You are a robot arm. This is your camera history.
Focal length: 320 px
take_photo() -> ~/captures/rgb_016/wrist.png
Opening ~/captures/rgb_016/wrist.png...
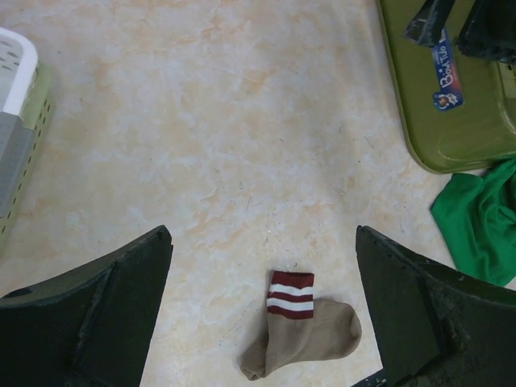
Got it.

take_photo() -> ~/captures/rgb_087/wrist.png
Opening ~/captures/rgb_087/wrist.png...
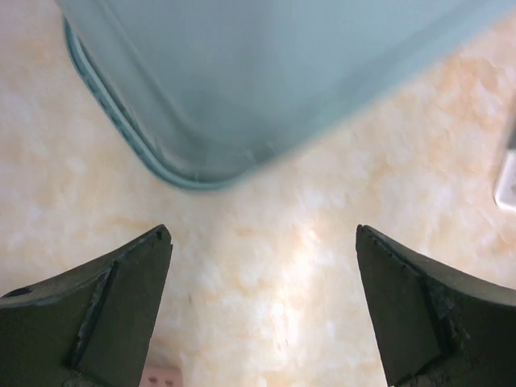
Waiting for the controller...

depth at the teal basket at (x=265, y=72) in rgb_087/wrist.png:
29 centimetres
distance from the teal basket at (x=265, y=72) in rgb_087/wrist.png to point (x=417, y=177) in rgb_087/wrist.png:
19 centimetres
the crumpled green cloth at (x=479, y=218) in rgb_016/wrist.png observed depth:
53 centimetres
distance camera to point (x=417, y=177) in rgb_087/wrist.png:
34 centimetres
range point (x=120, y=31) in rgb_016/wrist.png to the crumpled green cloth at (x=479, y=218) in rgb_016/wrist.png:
62 centimetres
